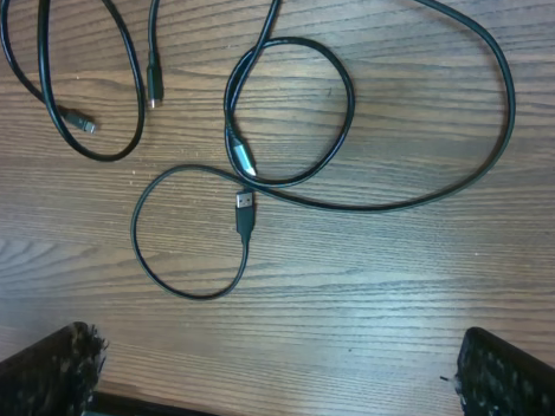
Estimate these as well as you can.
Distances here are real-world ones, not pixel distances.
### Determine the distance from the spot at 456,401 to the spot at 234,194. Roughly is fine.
27 cm.

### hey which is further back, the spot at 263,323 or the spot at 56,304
The spot at 56,304.

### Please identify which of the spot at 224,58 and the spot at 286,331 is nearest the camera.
The spot at 224,58.

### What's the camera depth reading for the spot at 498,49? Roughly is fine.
23 cm.

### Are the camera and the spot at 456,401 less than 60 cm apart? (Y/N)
Y.

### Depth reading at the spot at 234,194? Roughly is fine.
32 cm.

